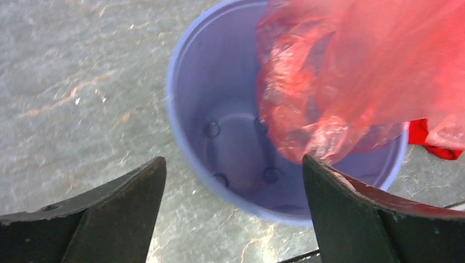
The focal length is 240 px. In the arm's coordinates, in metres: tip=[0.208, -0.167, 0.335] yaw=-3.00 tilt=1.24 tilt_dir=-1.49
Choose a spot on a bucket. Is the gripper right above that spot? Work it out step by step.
Bucket: at (238, 164)
Spot straight below the gripper: (204, 199)
Gap right in the image ~ 0.060 m
Gap up in the image ~ 0.065 m
Image right, in the arm's axes = (cos(yaw), sin(yaw)) = (cos(-3.00), sin(-3.00)) = (-0.990, -0.141)
Image up, in the arm's axes = (-sin(yaw), cos(yaw)) = (0.141, -0.990)
Move = gap right * image right + gap up * image up = 0.060 * (-0.990, -0.141) + 0.065 * (0.141, -0.990) = (-0.050, -0.073) m
Goal = tip + move = (0.208, -0.167) + (-0.050, -0.073) = (0.158, -0.240) m
Distance to move = sqrt((-0.050)**2 + (-0.073)**2) = 0.088 m
Lined up (within 0.02 m)? 0.088 >= 0.02, so no
